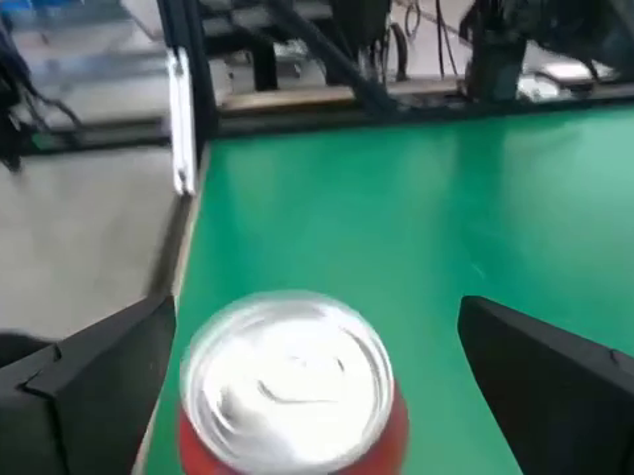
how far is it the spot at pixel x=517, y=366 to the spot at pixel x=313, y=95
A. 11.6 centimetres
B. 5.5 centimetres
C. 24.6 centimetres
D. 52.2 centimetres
D
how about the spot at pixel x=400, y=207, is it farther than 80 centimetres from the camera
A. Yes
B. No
B
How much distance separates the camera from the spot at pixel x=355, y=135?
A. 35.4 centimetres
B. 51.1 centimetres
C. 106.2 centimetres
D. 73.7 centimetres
B
